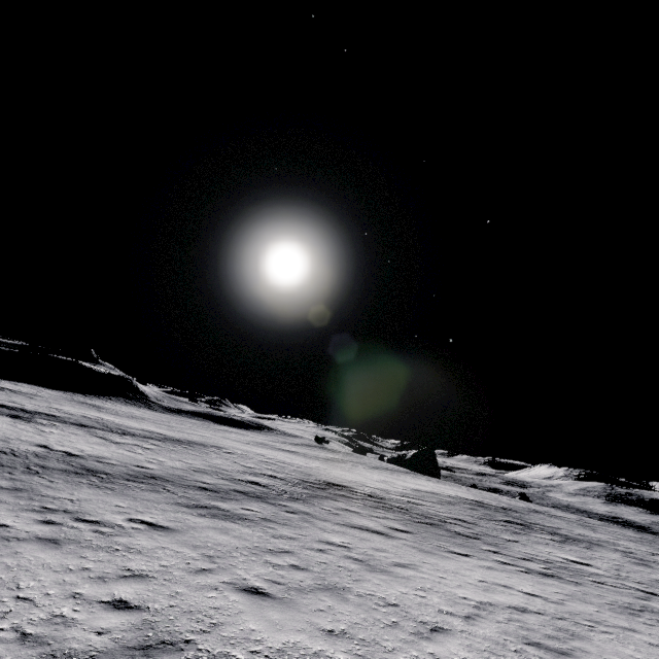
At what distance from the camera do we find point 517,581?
11.0m

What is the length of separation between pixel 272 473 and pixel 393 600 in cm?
1666

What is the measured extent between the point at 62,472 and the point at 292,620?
442 inches

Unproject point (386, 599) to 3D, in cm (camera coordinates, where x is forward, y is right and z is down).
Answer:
(730, 127, 599)

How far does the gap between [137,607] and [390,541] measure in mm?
9892

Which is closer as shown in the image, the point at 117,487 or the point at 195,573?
the point at 195,573

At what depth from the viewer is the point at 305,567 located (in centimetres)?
812

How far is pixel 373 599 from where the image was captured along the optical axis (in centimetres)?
716

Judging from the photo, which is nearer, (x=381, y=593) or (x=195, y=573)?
(x=195, y=573)

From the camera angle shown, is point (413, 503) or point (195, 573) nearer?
point (195, 573)

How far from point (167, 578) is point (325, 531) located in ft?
22.5

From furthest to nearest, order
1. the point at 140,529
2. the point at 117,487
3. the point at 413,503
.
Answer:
the point at 413,503 > the point at 117,487 > the point at 140,529

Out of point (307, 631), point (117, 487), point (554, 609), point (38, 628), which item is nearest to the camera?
point (38, 628)

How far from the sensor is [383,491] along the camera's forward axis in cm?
2588

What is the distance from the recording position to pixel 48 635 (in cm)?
412

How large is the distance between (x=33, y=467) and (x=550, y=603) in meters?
17.4

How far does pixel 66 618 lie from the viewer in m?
4.51

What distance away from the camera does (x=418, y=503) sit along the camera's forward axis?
79.3 feet

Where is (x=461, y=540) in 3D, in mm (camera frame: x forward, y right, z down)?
(15586, 6259, 9960)

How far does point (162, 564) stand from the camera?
6691mm

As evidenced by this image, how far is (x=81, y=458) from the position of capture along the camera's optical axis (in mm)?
14727

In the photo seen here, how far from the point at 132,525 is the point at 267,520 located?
4599 millimetres

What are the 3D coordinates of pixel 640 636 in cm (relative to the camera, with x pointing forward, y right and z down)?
(846, 800, 789)
